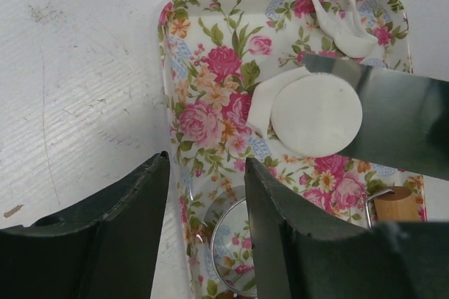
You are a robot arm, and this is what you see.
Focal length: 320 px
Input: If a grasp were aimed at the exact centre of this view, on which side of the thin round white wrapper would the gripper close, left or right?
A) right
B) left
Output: B)
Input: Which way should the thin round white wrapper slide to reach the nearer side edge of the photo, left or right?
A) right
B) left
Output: A)
